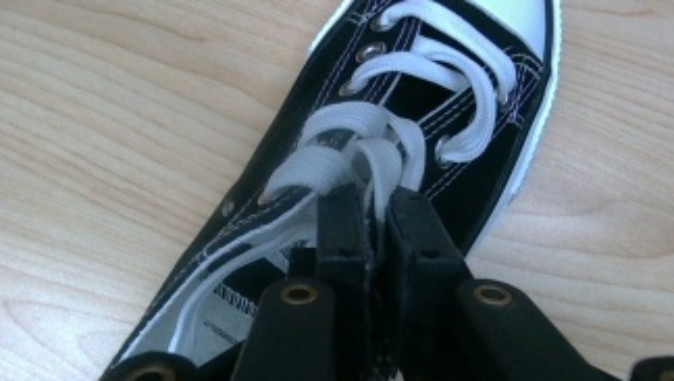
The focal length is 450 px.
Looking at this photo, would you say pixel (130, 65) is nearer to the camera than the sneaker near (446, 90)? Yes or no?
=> No
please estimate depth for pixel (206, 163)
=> 7.1 inches
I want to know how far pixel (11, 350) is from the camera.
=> 6.1 inches
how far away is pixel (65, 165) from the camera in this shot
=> 7.0 inches
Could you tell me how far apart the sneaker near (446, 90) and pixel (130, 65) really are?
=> 5.3 inches
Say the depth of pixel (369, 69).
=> 5.4 inches
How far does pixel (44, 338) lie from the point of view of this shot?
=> 6.2 inches
